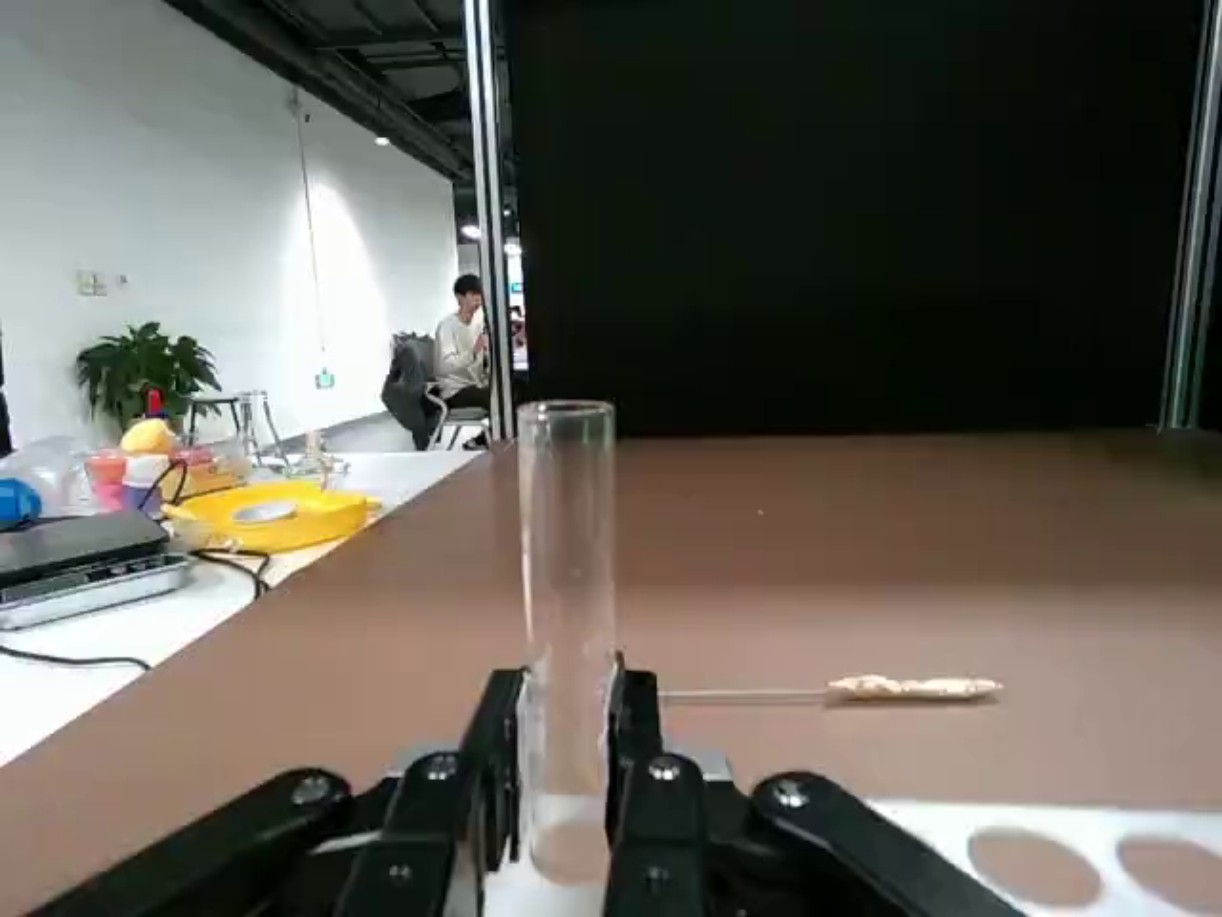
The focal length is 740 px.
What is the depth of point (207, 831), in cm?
9.5
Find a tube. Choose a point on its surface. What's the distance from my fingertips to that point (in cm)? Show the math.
Where the fingertips would meet: pixel (575, 709), depth ≈ 15.6 cm
Tube: pixel (566, 438), depth ≈ 13.1 cm
Ahead = object depth - fingertip depth = 13.1 - 15.6 = -2.5 cm
Right of the fingertips ≈ 0.0 cm
Down from the fingertips ≈ -5.6 cm
Distance = sqrt(ahead^2 + right^2 + down^2) = sqrt((-2.5)^2 + 0.0^2 + (-5.6)^2) = 6.1 cm
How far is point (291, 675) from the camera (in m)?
0.454
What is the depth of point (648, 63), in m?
1.220
